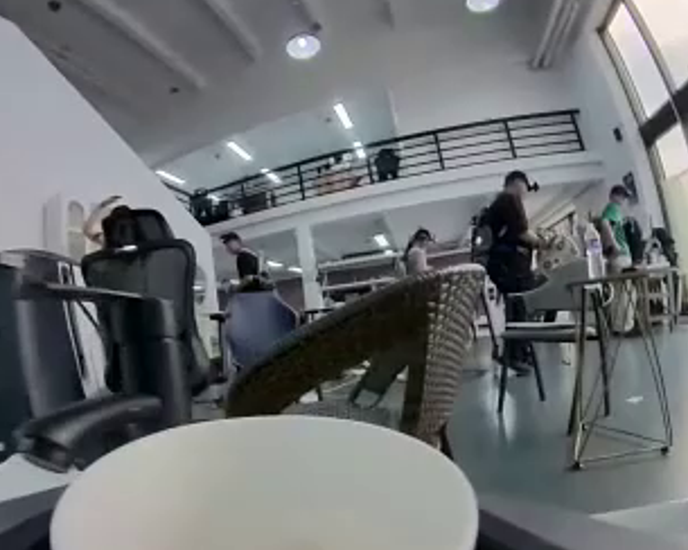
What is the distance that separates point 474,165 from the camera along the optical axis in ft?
17.919

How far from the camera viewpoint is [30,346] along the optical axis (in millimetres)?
946

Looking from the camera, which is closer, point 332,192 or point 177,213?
point 177,213

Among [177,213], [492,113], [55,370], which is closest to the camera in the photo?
[55,370]

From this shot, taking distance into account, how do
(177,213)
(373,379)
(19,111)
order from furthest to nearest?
(177,213) > (19,111) > (373,379)

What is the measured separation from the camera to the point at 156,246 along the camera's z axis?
1.214 metres

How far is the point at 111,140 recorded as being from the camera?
309.0cm

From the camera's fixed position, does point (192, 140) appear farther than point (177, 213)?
Yes

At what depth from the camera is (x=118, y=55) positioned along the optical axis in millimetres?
4716

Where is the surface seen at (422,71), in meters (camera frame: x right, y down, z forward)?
(1.449, -3.542, 5.670)

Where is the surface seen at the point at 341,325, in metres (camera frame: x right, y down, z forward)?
(-0.002, 0.061, 0.410)

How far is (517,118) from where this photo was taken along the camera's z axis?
5.474 meters

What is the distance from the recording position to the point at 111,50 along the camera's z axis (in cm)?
456.1

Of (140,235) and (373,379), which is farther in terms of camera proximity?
(140,235)

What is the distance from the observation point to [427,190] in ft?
18.529

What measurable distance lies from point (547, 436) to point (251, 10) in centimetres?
684.6

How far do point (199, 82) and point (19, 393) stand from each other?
6810 millimetres

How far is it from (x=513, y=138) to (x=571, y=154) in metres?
0.961

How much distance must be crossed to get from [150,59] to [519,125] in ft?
21.450

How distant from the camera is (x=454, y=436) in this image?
1655mm

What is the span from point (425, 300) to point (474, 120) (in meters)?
6.321

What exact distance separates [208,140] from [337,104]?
8.428 feet

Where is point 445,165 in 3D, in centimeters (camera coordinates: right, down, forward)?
(175.5, -187.6, 585.5)
